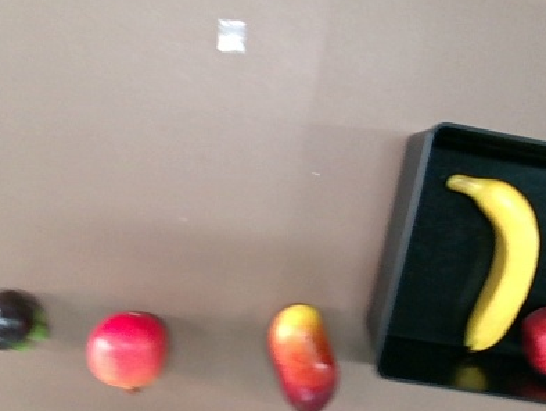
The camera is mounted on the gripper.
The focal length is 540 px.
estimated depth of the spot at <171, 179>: 56.4 cm
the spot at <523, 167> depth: 57.6 cm
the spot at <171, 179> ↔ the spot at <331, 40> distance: 21.5 cm
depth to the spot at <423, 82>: 55.9 cm
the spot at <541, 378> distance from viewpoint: 56.2 cm
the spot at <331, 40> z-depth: 54.9 cm
